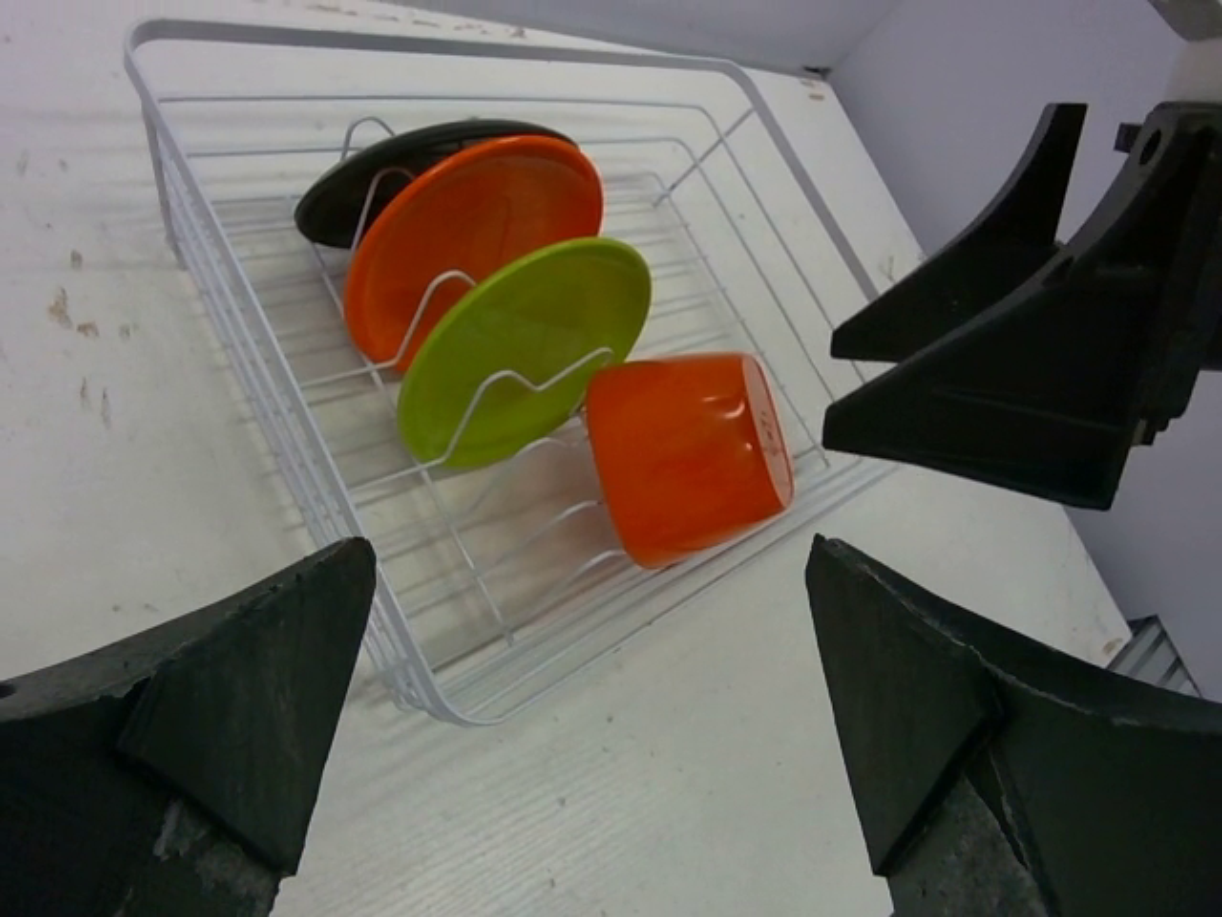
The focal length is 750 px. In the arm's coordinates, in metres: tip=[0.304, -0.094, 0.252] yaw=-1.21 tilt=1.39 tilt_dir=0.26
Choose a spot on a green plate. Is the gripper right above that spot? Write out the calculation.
Green plate: pixel (566, 300)
Going straight down, the gripper lands at: (322, 753)
Error right in the picture ≈ 0.049 m
Error up in the picture ≈ 0.190 m
Picture right, in the arm's axes = (cos(yaw), sin(yaw)) = (cos(-1.21), sin(-1.21)) = (0.353, -0.936)
Picture up, in the arm's axes = (-sin(yaw), cos(yaw)) = (0.936, 0.353)
Move = error right * picture right + error up * picture up = 0.049 * (0.353, -0.936) + 0.190 * (0.936, 0.353) = (0.195, 0.021) m
New position = tip + move = (0.304, -0.094) + (0.195, 0.021) = (0.499, -0.073) m
Distance to move = sqrt(0.195^2 + 0.021^2) = 0.196 m
Lined up (within 0.02 m)? 0.196 >= 0.02, so no
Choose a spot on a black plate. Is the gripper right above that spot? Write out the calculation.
Black plate: pixel (329, 211)
Going straight down, the gripper lands at: (322, 753)
Error right in the picture ≈ -0.059 m
Error up in the picture ≈ 0.223 m
Picture right, in the arm's axes = (cos(yaw), sin(yaw)) = (cos(-1.21), sin(-1.21)) = (0.353, -0.936)
Picture up, in the arm's axes = (-sin(yaw), cos(yaw)) = (0.936, 0.353)
Move = error right * picture right + error up * picture up = -0.059 * (0.353, -0.936) + 0.223 * (0.936, 0.353) = (0.188, 0.134) m
New position = tip + move = (0.304, -0.094) + (0.188, 0.134) = (0.492, 0.040) m
Distance to move = sqrt(0.188^2 + 0.134^2) = 0.231 m
Lined up (within 0.02 m)? 0.231 >= 0.02, so no
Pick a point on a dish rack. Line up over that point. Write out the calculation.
Dish rack: pixel (510, 587)
Going straight down, the gripper lands at: (322, 753)
Error right in the picture ≈ 0.081 m
Error up in the picture ≈ 0.092 m
Picture right, in the arm's axes = (cos(yaw), sin(yaw)) = (cos(-1.21), sin(-1.21)) = (0.353, -0.936)
Picture up, in the arm's axes = (-sin(yaw), cos(yaw)) = (0.936, 0.353)
Move = error right * picture right + error up * picture up = 0.081 * (0.353, -0.936) + 0.092 * (0.936, 0.353) = (0.115, -0.043) m
New position = tip + move = (0.304, -0.094) + (0.115, -0.043) = (0.419, -0.137) m
Distance to move = sqrt(0.115^2 + (-0.043)^2) = 0.123 m
Lined up already (within 0.02 m)? 0.123 >= 0.02, so no
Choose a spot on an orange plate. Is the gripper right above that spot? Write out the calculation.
Orange plate: pixel (510, 195)
Going straight down, the gripper lands at: (322, 753)
Error right in the picture ≈ 0.016 m
Error up in the picture ≈ 0.240 m
Picture right, in the arm's axes = (cos(yaw), sin(yaw)) = (cos(-1.21), sin(-1.21)) = (0.353, -0.936)
Picture up, in the arm's axes = (-sin(yaw), cos(yaw)) = (0.936, 0.353)
Move = error right * picture right + error up * picture up = 0.016 * (0.353, -0.936) + 0.240 * (0.936, 0.353) = (0.230, 0.070) m
New position = tip + move = (0.304, -0.094) + (0.230, 0.070) = (0.534, -0.024) m
Distance to move = sqrt(0.230^2 + 0.070^2) = 0.240 m
Lined up (within 0.02 m)? 0.240 >= 0.02, so no
